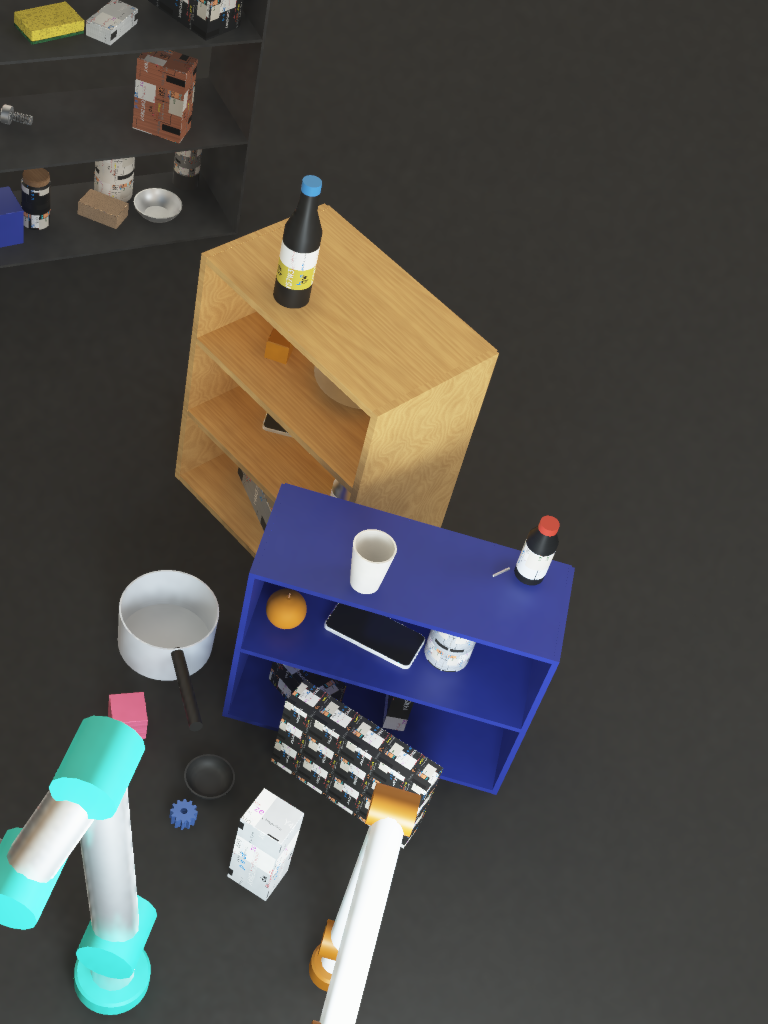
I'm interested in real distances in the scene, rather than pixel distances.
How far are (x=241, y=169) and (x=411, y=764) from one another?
151.7cm

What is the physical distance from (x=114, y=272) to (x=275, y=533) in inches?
45.05

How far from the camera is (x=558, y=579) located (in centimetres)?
232.7

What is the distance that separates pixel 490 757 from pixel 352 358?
0.737 meters

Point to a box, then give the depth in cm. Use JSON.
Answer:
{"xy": [265, 844], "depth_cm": 219.3}

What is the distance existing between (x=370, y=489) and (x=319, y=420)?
6.37 inches

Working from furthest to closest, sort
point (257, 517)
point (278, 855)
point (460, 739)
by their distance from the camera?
point (257, 517)
point (460, 739)
point (278, 855)

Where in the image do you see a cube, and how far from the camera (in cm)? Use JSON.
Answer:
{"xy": [129, 711], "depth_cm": 241.8}

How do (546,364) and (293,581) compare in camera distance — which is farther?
(546,364)

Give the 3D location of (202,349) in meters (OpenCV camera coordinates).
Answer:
(-0.316, -0.283, 2.566)

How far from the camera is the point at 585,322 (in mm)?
3380

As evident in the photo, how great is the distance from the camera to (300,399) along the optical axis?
2.513 m

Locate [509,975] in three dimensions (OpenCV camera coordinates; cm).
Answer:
(19.6, 72.3, 230.1)

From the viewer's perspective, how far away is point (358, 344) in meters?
2.362

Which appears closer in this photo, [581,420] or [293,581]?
[293,581]

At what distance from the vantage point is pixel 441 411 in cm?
240.7

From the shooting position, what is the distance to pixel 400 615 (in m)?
2.221

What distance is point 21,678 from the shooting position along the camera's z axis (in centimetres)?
248.6

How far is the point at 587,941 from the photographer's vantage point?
2.364 metres
